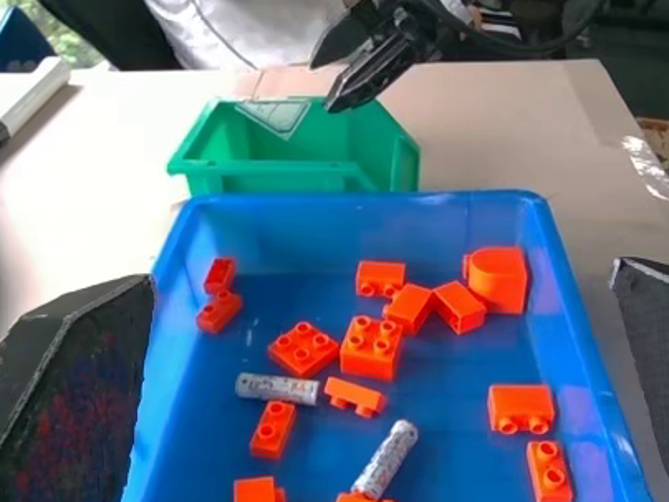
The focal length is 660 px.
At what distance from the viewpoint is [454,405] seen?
336 millimetres

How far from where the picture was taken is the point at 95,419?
7.5 centimetres

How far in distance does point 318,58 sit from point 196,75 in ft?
1.137

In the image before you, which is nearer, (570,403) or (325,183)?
(570,403)

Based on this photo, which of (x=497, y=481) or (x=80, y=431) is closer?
(x=80, y=431)

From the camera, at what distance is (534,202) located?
1.254 ft

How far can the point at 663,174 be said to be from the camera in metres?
0.518

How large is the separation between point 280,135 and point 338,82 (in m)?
0.101

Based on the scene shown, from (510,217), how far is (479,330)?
0.232 feet

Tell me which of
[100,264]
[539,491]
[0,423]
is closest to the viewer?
[0,423]

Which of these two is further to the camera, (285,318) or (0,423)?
(285,318)

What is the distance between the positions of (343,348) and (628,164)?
32.0 centimetres

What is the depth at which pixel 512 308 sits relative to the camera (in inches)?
14.95

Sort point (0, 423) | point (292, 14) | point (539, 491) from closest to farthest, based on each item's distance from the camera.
point (0, 423) → point (539, 491) → point (292, 14)

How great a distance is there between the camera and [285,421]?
1.063ft

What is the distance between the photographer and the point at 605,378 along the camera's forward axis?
0.281 meters

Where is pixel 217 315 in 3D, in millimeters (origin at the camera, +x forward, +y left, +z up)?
(387, 69, -38)

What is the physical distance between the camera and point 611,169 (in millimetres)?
527

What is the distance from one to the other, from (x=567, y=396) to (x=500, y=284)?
0.273ft

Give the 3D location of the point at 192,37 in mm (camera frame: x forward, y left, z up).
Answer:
(948, 205, 309)

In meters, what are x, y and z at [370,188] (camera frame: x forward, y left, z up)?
(0.399, -0.021, 0.038)

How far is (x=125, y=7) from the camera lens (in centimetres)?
93.1

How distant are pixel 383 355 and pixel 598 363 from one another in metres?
0.106
